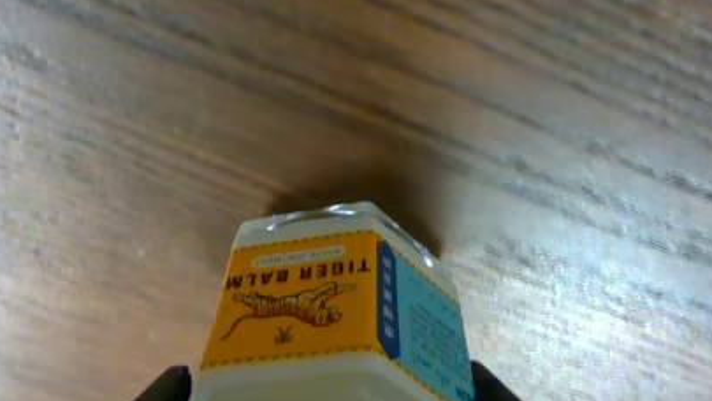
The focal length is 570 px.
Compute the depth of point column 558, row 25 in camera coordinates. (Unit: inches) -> roughly 3.1 in
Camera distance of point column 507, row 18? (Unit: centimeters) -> roughly 7.9 cm
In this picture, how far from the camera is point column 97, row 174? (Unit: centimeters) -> roughly 9.8 cm
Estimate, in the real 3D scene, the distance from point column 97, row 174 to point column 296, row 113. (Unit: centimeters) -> roughly 3.8 cm
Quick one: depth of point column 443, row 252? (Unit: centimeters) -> roughly 10.4 cm
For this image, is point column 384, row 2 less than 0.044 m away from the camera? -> no
